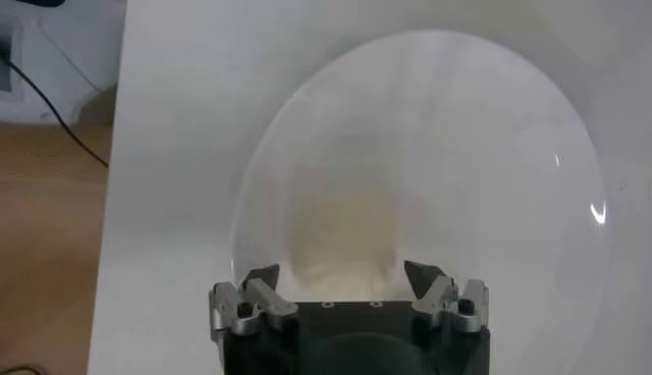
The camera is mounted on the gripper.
The distance between the lens and the point at 489,183 is 28.0 cm.
In the comparison between the point at 127,322 and the point at 57,235, the closer to the camera is the point at 127,322.
Going straight from the point at 57,235 to the point at 489,183 covers 105.4 cm.
Seen from the camera, the point at 133,273 lies at a depth of 22.6 cm.
The point at 576,124 appears at a camera distance of 26.8 cm.
The photo places the point at 358,273 at a depth of 25.5 cm.
